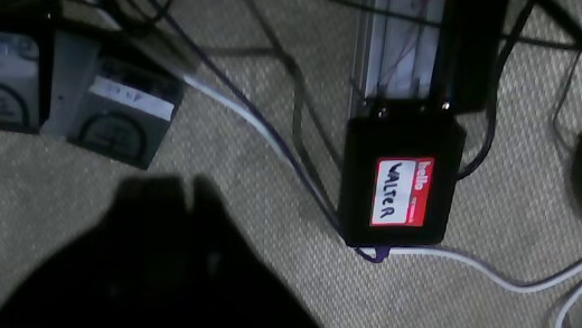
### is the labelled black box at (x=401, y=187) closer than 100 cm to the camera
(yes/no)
yes

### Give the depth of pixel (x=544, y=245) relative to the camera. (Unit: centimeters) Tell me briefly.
Pixel (x=544, y=245) is at a depth of 79.2 cm.

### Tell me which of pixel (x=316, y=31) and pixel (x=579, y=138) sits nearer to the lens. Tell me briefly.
Measured from the camera, the closer of pixel (x=316, y=31) and pixel (x=579, y=138) is pixel (x=316, y=31).

